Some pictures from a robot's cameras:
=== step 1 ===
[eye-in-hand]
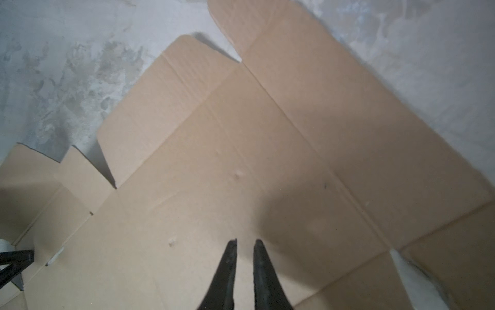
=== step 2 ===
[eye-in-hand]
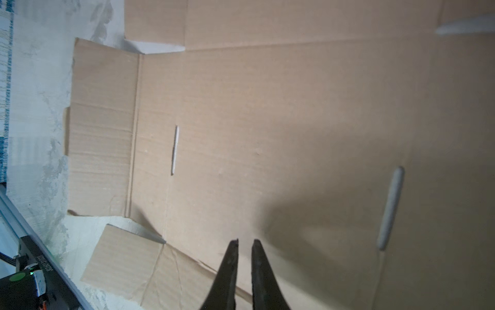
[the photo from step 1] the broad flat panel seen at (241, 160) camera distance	123 millimeters
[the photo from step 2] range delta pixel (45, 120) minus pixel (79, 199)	112 millimeters
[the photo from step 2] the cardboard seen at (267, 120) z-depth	110 millimeters
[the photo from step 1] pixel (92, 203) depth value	171 millimeters
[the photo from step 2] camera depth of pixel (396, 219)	83 millimeters
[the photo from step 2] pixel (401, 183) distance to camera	82 millimeters
